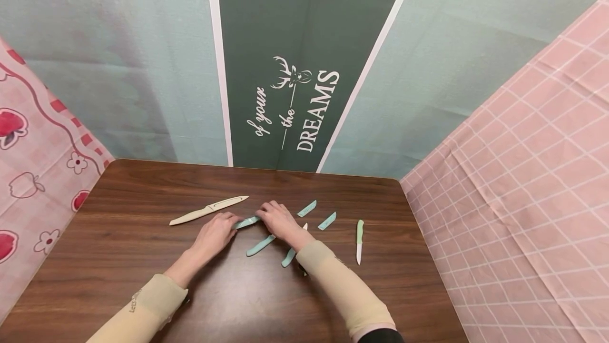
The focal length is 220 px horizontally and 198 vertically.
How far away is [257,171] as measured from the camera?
769mm

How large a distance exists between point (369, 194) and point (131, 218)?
0.727 metres

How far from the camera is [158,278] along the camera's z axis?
398mm

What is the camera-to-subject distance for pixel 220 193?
0.684 meters

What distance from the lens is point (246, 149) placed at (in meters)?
0.692

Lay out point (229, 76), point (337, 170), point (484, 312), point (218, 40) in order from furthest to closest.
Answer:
1. point (337, 170)
2. point (484, 312)
3. point (229, 76)
4. point (218, 40)

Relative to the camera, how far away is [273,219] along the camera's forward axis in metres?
0.545

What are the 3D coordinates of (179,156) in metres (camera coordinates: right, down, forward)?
(-0.383, -0.052, 0.696)

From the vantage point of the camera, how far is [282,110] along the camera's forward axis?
1.848ft

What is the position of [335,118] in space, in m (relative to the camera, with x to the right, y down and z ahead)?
(0.097, -0.163, 0.603)

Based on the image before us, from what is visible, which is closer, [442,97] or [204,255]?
[204,255]

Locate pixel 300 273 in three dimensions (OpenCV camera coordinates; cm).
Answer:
(0.3, 29.4, 57.1)

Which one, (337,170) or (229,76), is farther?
(337,170)

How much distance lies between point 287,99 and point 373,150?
1.202 feet

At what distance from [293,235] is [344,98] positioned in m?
0.393

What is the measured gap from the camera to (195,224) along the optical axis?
1.951 ft

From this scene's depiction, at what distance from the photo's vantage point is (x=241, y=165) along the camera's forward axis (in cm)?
76.1

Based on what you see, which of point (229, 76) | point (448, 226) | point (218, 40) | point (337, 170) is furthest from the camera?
point (337, 170)

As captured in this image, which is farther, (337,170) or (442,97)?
(337,170)

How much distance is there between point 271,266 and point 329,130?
17.41 inches

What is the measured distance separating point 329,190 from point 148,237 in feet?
1.787

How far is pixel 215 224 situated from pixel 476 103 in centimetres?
74.0

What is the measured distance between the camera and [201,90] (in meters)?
0.505
